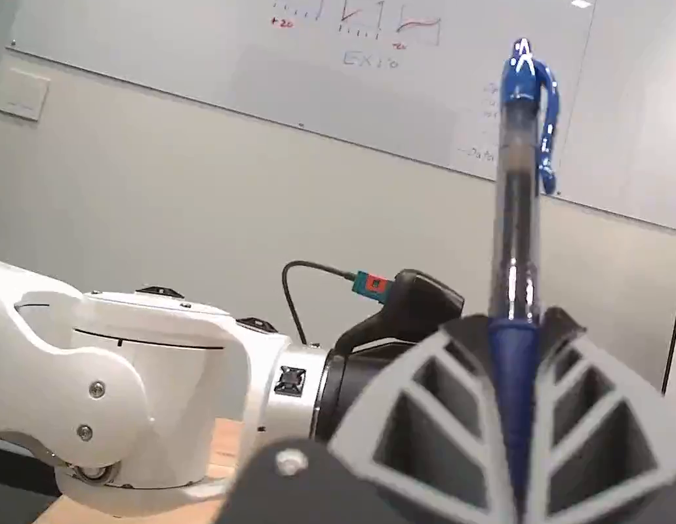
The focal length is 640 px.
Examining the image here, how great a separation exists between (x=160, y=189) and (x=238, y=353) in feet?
5.699

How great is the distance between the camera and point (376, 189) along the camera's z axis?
2.039 m

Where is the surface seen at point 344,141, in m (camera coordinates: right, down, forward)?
(0.004, -0.371, 2.014)

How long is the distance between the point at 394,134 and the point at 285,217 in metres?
0.424

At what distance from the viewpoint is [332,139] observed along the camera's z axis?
201.0 centimetres

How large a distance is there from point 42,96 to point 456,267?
1.337 meters

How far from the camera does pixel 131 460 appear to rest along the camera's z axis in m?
0.311

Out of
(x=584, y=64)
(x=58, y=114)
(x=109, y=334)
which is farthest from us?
(x=584, y=64)

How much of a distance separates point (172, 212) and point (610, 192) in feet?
4.723

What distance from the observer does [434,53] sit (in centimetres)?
201.3

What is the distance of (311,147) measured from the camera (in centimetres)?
200.7

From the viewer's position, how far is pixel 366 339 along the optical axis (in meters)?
0.328

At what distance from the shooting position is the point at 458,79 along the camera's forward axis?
2.029 meters

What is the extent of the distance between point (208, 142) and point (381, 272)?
655 mm

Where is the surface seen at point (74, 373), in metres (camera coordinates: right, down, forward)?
(-0.112, 0.048, 0.294)

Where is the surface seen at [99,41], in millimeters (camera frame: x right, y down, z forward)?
(-712, -629, 1919)

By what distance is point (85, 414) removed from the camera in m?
0.295

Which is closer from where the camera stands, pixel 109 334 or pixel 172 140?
pixel 109 334

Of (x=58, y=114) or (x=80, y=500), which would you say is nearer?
(x=80, y=500)

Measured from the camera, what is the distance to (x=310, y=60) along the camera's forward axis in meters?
1.978

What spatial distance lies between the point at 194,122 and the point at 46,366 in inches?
69.52

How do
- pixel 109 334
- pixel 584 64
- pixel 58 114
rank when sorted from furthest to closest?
pixel 584 64 > pixel 58 114 > pixel 109 334
